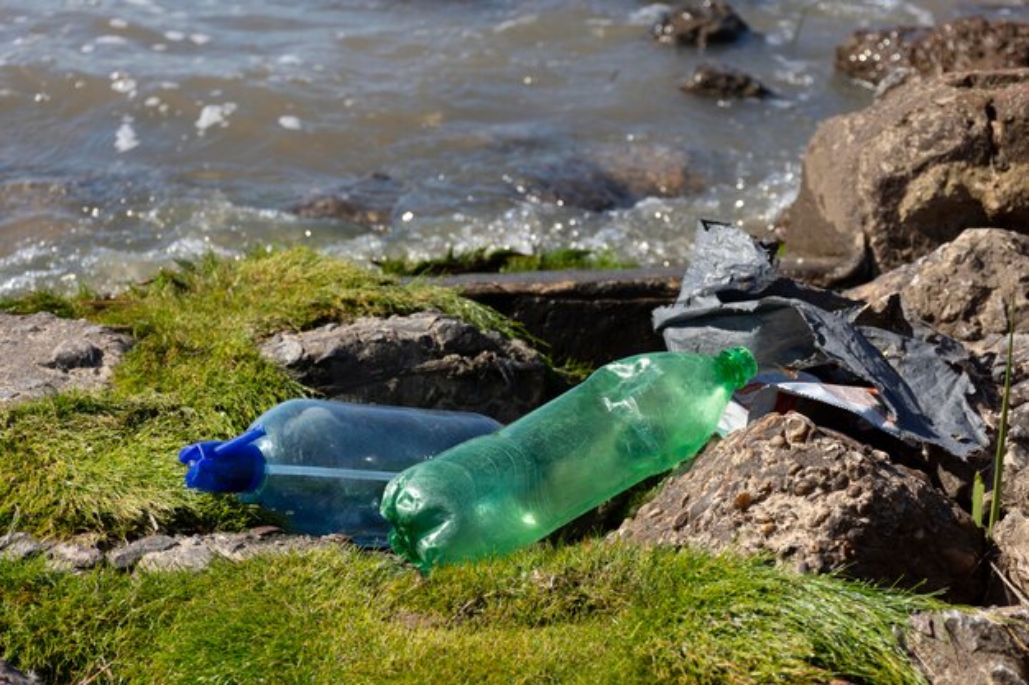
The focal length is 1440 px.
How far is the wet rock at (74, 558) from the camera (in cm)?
324.4
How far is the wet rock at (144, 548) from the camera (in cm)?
331.8
